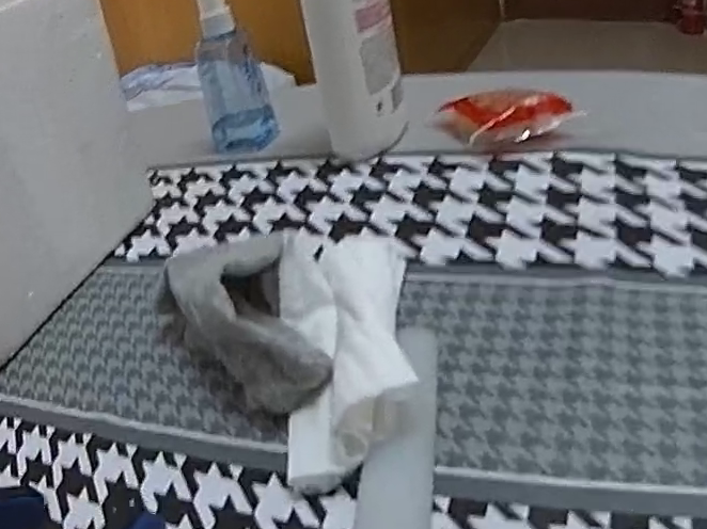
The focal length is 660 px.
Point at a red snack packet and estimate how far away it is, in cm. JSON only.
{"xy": [492, 119], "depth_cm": 37.2}
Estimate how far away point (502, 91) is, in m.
0.40
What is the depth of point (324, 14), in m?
0.34
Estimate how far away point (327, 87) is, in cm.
37.1
